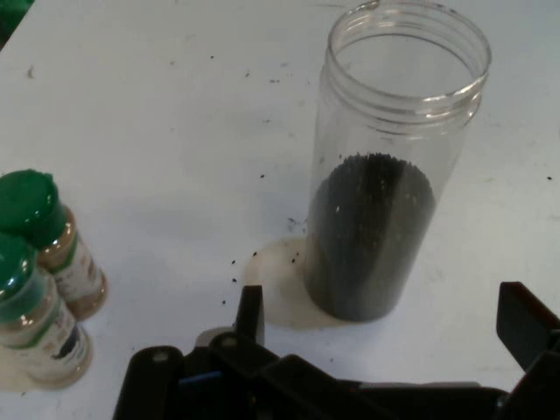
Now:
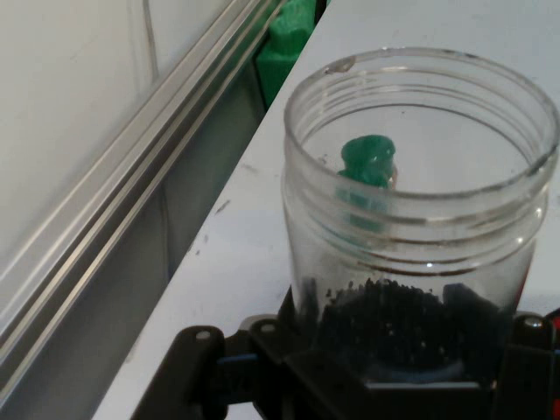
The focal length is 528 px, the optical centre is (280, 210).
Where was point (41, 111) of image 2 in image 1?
out of view
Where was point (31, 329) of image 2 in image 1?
out of view
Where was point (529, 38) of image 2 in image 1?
[287, 15]
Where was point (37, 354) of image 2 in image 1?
out of view
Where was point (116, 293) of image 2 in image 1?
out of view
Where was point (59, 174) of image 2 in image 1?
out of view
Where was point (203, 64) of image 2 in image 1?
out of view
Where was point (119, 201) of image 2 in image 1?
out of view
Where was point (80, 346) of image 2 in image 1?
out of view
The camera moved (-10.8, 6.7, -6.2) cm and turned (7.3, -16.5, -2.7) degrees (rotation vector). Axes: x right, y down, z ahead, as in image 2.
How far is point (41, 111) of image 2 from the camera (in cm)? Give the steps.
Same point in image 1: out of view, so can't triangulate
Estimated depth ≈ 56.3 cm
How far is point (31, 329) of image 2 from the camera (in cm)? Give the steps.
Same point in image 1: out of view, so can't triangulate
Estimated depth ≈ 46.4 cm
